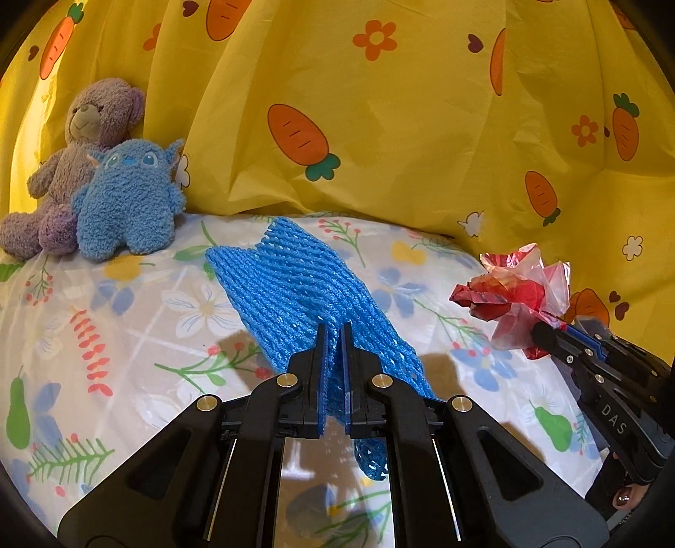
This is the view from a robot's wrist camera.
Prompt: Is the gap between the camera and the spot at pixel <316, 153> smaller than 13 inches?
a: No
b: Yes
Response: a: No

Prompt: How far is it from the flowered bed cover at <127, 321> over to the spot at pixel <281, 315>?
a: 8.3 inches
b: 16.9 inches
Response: a: 8.3 inches

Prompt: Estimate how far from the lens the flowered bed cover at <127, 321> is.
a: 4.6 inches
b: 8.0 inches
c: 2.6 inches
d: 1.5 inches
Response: b: 8.0 inches

